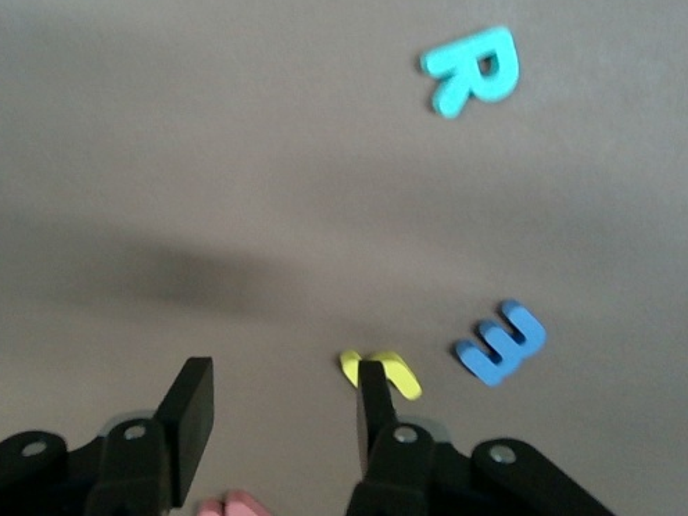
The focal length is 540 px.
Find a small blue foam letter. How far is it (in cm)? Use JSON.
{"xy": [454, 63], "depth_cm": 20.2}
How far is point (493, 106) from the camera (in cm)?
21.5
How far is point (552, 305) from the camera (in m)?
0.24
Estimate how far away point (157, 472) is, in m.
0.10
